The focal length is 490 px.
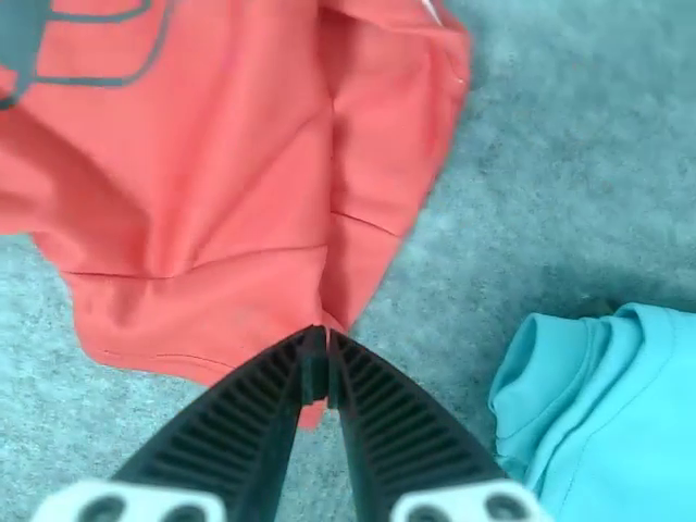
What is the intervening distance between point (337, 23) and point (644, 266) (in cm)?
15.5

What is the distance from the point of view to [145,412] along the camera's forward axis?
23.5 cm

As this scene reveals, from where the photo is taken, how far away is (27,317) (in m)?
0.215

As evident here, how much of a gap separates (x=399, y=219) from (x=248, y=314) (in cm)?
7.2

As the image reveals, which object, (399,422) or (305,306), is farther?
(305,306)

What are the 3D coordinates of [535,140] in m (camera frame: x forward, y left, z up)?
(0.186, -0.067, 0.046)

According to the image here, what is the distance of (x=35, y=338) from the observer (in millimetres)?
219

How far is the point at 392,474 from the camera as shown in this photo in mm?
83

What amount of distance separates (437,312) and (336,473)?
10.3 centimetres

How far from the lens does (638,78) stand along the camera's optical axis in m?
0.177

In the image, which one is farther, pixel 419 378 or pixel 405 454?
pixel 419 378

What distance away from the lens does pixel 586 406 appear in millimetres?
181

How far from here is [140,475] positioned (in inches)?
3.18

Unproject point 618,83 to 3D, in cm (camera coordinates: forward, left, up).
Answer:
(17.8, -9.4, 6.4)

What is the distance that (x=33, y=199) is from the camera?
0.184 metres

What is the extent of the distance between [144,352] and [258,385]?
0.390 feet

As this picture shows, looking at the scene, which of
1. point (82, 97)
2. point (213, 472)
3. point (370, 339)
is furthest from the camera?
point (370, 339)

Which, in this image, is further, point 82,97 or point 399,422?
point 82,97

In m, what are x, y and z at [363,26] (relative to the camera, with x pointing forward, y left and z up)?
(0.169, -0.002, 0.081)

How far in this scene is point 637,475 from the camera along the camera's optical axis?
8.00 inches

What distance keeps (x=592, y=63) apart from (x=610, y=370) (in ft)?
0.356

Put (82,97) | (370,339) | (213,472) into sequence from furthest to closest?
(370,339), (82,97), (213,472)

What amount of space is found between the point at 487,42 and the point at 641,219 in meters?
0.093
